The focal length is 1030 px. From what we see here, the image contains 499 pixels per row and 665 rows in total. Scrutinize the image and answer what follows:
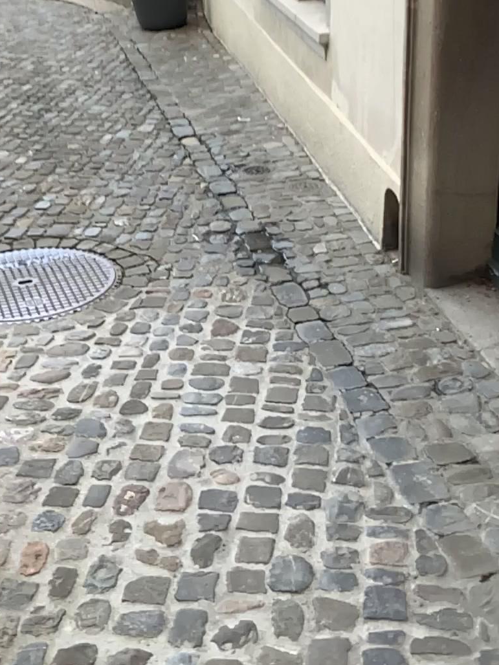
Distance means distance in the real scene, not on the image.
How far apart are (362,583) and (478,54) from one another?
1.84 m

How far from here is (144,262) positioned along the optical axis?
4066 mm

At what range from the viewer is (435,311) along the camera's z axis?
11.7ft

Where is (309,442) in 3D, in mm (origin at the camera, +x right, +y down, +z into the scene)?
(164, 301, 2880)

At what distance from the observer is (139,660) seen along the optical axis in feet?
7.06

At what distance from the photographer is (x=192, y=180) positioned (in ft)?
16.1

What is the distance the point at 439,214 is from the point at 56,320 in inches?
55.3

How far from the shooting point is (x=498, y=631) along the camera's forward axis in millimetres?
2196

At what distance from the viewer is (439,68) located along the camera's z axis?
11.1ft

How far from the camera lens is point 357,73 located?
4278mm

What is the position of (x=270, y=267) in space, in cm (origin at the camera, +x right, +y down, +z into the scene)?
(8, -25, 398)

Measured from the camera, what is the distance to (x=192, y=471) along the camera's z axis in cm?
276

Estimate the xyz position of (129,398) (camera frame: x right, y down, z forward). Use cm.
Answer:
(-36, 20, 311)

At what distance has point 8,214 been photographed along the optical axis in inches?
182
